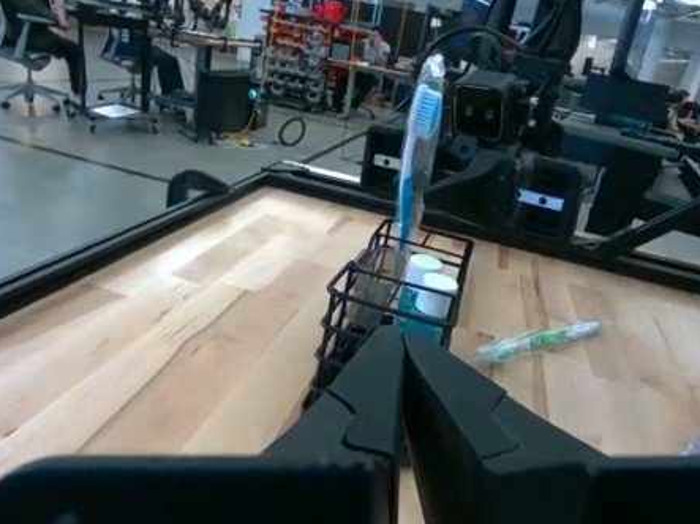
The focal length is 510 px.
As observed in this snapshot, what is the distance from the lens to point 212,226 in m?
0.61

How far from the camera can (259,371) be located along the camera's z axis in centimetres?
39.1

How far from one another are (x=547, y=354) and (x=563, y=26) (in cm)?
32.1

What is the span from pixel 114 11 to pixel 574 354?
3739 mm

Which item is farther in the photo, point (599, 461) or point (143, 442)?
point (143, 442)

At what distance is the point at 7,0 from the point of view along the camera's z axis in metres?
3.19

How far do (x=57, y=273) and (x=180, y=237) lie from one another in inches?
6.05

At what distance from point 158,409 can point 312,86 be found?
4.15 m

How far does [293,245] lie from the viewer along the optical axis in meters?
0.60

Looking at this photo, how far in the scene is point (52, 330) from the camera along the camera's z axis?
0.39m

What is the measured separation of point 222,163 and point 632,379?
10.334 ft

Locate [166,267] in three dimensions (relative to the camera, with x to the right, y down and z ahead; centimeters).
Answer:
(-18.2, 0.6, 50.8)

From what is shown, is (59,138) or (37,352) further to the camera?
(59,138)

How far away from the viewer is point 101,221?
2.32m

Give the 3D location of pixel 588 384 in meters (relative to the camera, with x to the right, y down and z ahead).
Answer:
(0.210, 0.108, 0.446)

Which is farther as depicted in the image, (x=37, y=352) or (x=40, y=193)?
(x=40, y=193)

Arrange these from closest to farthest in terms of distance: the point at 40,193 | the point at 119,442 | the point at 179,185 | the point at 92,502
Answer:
1. the point at 92,502
2. the point at 119,442
3. the point at 179,185
4. the point at 40,193

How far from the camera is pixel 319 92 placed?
13.752 ft

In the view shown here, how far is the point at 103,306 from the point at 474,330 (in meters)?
0.34

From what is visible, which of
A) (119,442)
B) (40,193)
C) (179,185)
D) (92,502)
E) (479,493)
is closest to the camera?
(92,502)

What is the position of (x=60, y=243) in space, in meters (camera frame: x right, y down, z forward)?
(-1.178, -0.074, 2.081)

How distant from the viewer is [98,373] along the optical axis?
36.4 cm

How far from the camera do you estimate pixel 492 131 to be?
41.5 centimetres
